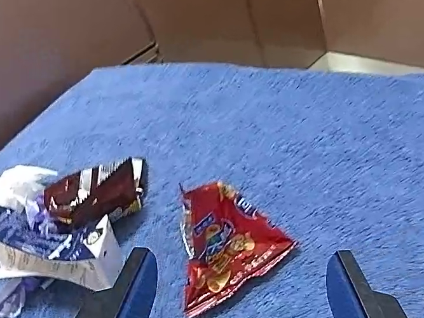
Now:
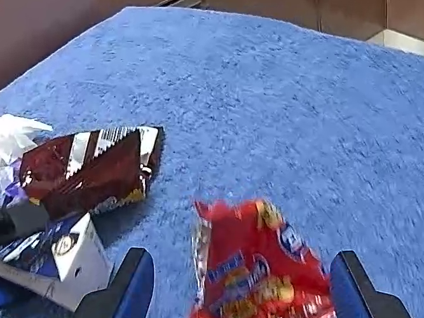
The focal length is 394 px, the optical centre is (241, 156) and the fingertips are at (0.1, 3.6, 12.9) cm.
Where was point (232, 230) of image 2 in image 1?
[204, 199]
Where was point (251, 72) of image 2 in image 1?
[206, 107]
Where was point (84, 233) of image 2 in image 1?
[106, 228]
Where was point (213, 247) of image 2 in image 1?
[194, 211]
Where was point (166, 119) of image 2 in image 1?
[147, 153]
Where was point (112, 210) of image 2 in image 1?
[119, 219]
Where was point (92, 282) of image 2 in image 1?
[114, 262]
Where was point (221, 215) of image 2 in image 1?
[195, 190]
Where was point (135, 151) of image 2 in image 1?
[129, 175]
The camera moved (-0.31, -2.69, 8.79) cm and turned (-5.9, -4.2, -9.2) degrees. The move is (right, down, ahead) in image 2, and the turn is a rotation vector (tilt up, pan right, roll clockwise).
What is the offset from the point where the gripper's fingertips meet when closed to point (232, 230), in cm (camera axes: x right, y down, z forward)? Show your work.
Same point in image 1: (204, 199)
Lens distortion: small
Without the rotation = (204, 199) rotated by (5.9, 4.2, 9.2) degrees = (230, 154)
Shift in y = 154 - 230 = -76 px
Pixels from centre = 154 - 156 = -2 px
Depth = (focal length · move down - pixels from centre · move ahead) / shift = (394 · (-2.69) - (-2) · 8.79) / (-76) = (-1059.86 - (-17.58)) / (-76) = -1042.28 / (-76) = 13.7 cm
Right of the camera = (x - centre x) · depth / focal length = (232 - 241) · 13.7 / 394 = -0.3 cm
Down from the camera = (y - centre y) · depth / focal length = (230 - 156) · 13.7 / 394 = 2.6 cm
Offset = (right, down, depth) - fingertips = (-0.3, 2.6, 13.7) - (0.1, 3.6, 12.9) = (-0.4, -1.0, 0.8) cm
Between the fingers? maybe
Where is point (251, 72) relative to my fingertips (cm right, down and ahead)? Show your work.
Same point in image 1: (206, 107)
Lens distortion: small
Without the rotation = (206, 107) rotated by (5.9, 4.2, 9.2) degrees = (246, 63)
Shift in y = 63 - 72 = -9 px, too small to triangulate
Depth ≈ 32.3 cm
Right of the camera = (x - centre x) · depth / focal length = (251 - 241) · 32.3 / 394 = 0.8 cm
Down from the camera = (y - centre y) · depth / focal length = (72 - 156) · 32.3 / 394 = -6.9 cm
Offset = (right, down, depth) - fingertips = (0.8, -6.9, 32.3) - (0.1, 3.6, 12.9) = (0.7, -10.5, 19.4) cm
Between the fingers? no
